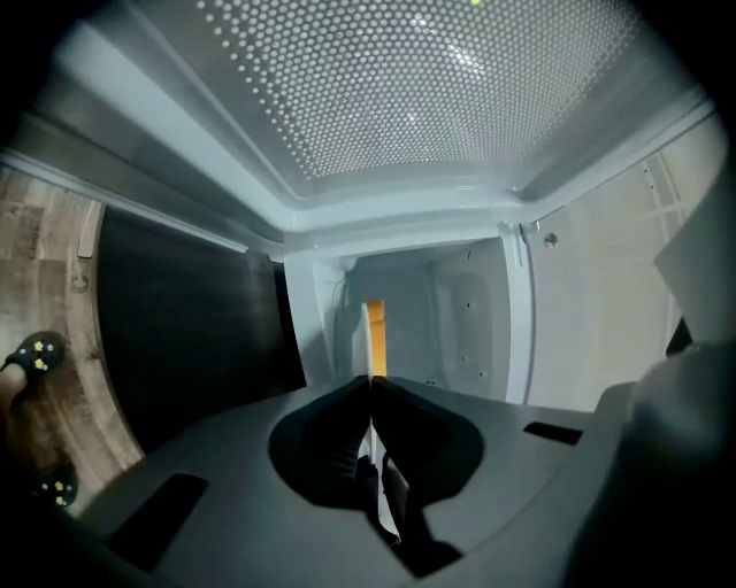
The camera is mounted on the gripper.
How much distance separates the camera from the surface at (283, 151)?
around 5.0cm
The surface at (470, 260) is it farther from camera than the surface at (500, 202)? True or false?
true
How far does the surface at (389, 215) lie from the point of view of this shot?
around 9.5cm
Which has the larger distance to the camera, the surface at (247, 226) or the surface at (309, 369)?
the surface at (309, 369)
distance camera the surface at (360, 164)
around 6.5cm
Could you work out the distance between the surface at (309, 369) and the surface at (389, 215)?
around 14.6cm
